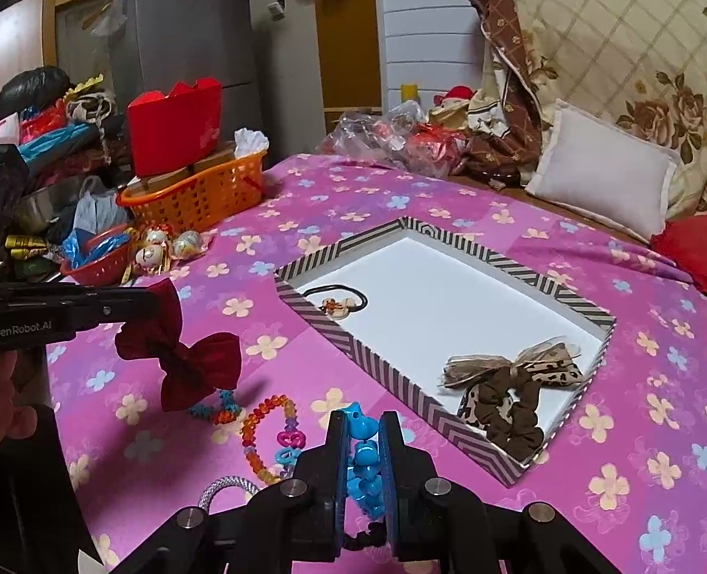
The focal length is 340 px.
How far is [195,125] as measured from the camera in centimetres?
54.8

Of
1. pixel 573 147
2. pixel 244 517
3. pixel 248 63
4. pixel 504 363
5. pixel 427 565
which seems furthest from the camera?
pixel 248 63

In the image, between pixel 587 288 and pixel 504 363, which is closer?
pixel 504 363

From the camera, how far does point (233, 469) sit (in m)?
0.22

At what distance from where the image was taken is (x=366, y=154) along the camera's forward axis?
0.95 m

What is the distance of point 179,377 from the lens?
22.0 cm

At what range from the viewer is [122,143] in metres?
1.08

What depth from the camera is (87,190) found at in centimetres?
96.1

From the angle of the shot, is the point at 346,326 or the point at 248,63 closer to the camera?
the point at 346,326

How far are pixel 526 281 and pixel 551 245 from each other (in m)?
0.14

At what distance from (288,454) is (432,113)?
43.43 inches

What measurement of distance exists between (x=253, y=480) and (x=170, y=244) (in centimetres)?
44.1

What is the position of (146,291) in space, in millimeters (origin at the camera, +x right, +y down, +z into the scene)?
(-129, -1, 181)

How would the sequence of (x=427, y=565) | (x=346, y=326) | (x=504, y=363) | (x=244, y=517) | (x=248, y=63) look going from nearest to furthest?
(x=244, y=517), (x=427, y=565), (x=504, y=363), (x=346, y=326), (x=248, y=63)

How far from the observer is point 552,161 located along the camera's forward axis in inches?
30.87

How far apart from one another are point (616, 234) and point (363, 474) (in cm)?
86.1

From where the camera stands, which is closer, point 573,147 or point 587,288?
point 587,288

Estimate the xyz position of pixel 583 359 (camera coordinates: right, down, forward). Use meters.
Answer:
(0.240, 0.066, 0.285)

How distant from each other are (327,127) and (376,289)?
1364mm

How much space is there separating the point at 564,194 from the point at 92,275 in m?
1.06

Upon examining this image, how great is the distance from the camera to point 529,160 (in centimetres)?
81.2

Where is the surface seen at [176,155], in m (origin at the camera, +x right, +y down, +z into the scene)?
(-0.335, -0.265, 0.547)

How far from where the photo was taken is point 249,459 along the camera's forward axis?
0.23 meters
